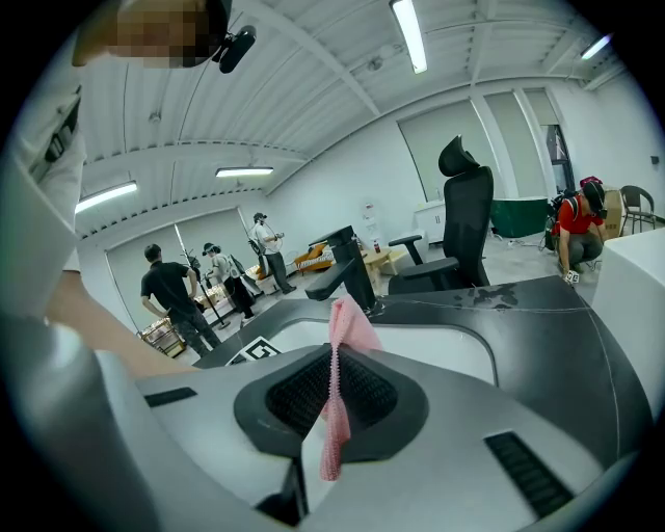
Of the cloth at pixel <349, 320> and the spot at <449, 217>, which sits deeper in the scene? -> spot at <449, 217>
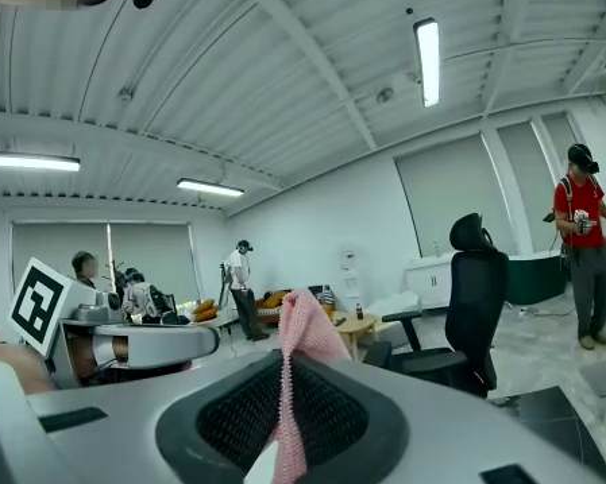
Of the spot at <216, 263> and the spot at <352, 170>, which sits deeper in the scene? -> spot at <216, 263>
